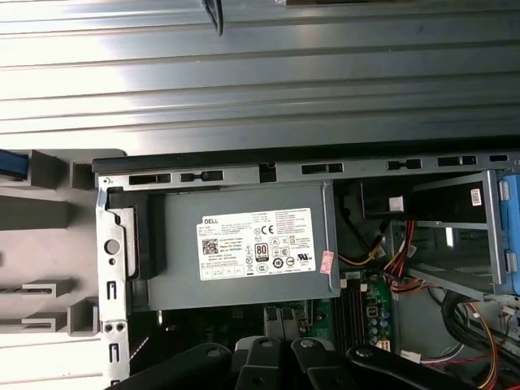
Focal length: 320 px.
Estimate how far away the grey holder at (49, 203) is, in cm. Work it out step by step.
Actual size ≈ 2.8 cm
Edges: (34, 199), (34, 228)
Size in the image = 228 - 199 = 29 px
Distance from the camera = focal length * actual size / size in the image = 320 * 2.8 / 29 = 30.9 cm
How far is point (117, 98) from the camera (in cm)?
37.5
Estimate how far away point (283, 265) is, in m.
0.215
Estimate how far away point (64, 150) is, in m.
0.366
